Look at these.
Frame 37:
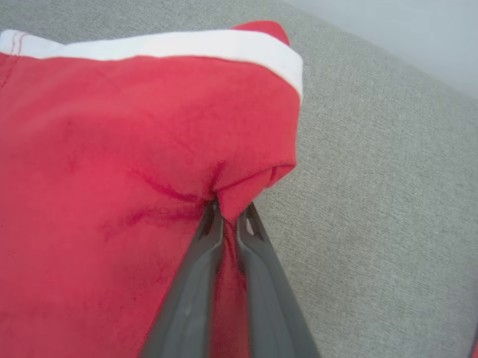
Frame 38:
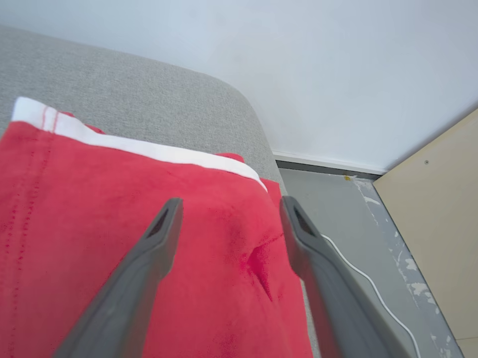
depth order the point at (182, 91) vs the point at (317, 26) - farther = The point at (317, 26)
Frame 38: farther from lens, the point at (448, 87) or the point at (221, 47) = The point at (448, 87)
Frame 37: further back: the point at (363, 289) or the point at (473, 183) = The point at (473, 183)
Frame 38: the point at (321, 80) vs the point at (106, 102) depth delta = 32.4 centimetres
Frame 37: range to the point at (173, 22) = 20.7 centimetres
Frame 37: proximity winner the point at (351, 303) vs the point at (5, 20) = The point at (351, 303)
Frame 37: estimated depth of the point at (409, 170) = 18.8 centimetres
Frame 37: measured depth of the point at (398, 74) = 22.7 centimetres
